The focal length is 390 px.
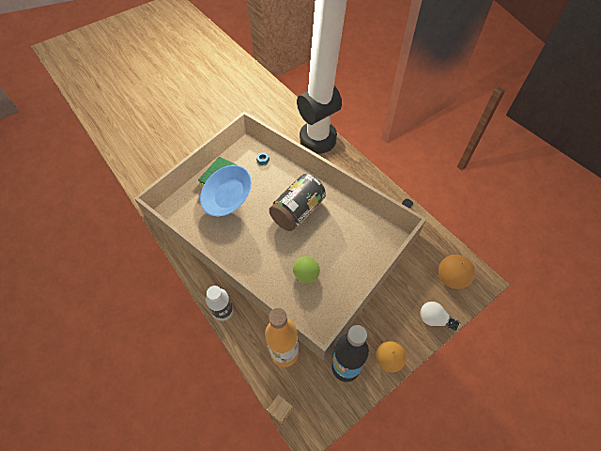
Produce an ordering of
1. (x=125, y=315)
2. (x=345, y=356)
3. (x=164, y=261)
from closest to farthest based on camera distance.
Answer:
(x=345, y=356) → (x=125, y=315) → (x=164, y=261)

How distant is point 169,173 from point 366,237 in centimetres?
53.6

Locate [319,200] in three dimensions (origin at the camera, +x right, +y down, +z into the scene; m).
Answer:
(0.049, -0.063, 0.998)

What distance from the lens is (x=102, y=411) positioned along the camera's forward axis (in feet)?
5.298

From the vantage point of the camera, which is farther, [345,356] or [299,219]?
[299,219]

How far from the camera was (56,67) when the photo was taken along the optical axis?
139.1 centimetres

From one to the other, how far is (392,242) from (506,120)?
1.959 metres

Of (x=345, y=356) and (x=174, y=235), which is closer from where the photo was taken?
(x=345, y=356)

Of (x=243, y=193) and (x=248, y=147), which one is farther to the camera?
(x=248, y=147)

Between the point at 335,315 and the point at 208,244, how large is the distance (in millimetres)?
364

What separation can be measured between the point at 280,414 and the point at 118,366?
4.075 feet

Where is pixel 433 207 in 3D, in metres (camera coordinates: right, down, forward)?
(0.720, -0.099, 2.130)

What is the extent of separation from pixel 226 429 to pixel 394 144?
176.6 cm

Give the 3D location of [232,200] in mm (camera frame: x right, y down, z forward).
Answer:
(-174, -63, 1002)

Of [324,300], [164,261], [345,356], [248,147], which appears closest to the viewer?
[345,356]

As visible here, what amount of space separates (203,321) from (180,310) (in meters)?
0.126

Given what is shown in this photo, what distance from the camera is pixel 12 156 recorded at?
2.377m

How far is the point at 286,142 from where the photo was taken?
1.094m

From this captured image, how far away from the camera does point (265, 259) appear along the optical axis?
38.02 inches

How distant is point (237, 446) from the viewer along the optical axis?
60.58 inches

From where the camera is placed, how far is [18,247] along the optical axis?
2.036m

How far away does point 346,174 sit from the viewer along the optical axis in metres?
1.013

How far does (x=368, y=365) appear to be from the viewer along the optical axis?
2.729 feet
